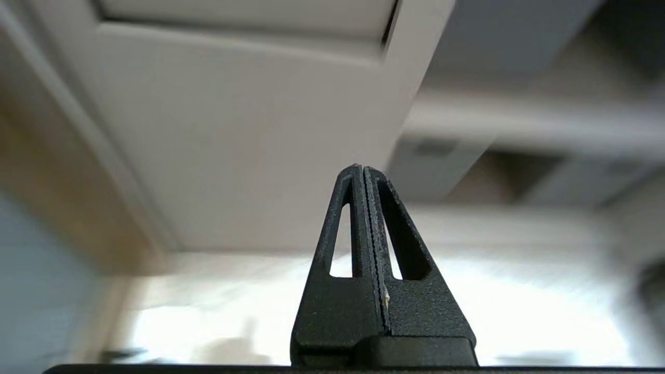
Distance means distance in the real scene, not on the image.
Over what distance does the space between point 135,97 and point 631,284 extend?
118.4cm

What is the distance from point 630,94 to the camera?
59.0 cm

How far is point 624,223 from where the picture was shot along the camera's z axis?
2.899 ft

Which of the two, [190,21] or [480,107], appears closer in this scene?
[190,21]

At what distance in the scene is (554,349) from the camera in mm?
758

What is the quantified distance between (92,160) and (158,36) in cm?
19.7

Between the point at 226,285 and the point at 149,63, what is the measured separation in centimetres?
53.5

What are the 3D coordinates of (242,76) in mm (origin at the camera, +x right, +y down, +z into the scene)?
(-102, -129, 379)

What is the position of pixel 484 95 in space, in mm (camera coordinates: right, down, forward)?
(242, -153, 537)

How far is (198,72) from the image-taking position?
0.369 meters

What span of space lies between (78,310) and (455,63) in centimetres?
71.5

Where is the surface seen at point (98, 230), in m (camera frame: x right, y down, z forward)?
(-0.367, 0.063, 0.522)

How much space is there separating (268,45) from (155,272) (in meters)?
0.613

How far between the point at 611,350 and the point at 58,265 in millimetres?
1109

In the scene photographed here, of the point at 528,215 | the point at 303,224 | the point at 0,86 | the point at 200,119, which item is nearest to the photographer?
the point at 0,86

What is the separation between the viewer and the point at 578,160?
2.424ft

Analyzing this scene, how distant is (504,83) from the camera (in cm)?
56.1

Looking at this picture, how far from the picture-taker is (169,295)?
2.394ft

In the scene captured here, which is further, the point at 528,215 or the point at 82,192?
the point at 528,215

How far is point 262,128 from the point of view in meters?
0.450

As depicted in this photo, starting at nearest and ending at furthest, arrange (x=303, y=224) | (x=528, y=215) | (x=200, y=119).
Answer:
(x=200, y=119)
(x=303, y=224)
(x=528, y=215)

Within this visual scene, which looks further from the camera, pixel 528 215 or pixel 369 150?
pixel 528 215

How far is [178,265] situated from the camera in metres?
0.761
